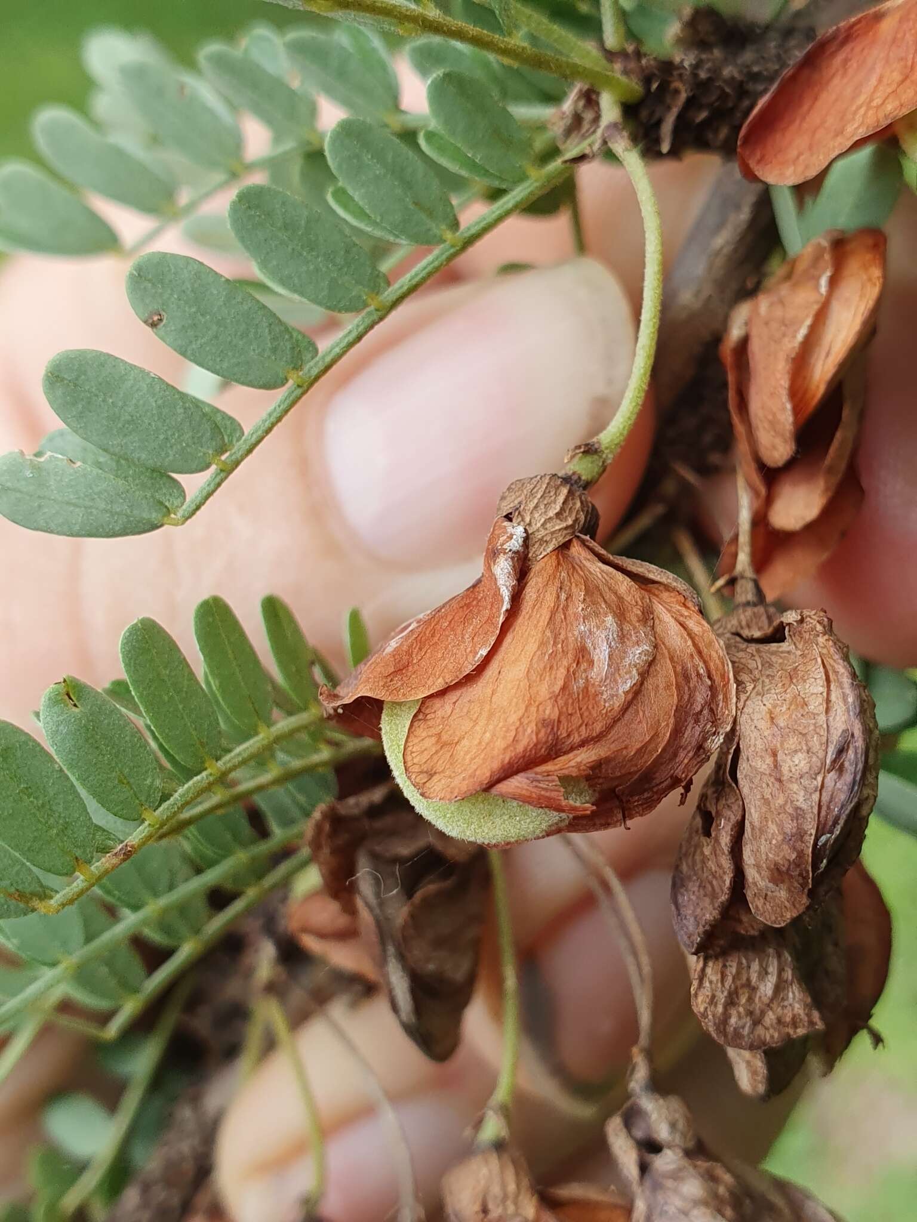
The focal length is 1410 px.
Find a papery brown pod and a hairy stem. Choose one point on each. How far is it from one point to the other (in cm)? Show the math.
Papery brown pod: pixel (556, 673), depth ~ 5.2 cm
Hairy stem: pixel (374, 319), depth ~ 6.5 cm
Gap in the image plane ~ 1.7 cm
Depth gap = 6.5 - 5.2 = 1.3 cm
Total distance = sqrt(gap in the image plane**2 + depth gap**2) = sqrt(1.7**2 + 1.3**2) = 2.1 cm
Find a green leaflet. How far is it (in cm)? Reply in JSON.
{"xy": [132, 412], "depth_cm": 6.3}
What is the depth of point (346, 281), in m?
0.065
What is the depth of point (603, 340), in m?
0.084
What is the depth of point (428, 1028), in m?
0.076
